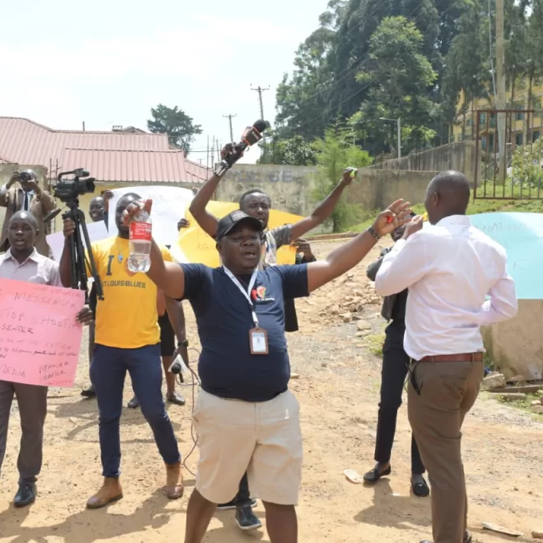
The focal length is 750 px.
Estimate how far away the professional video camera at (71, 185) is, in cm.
443.4
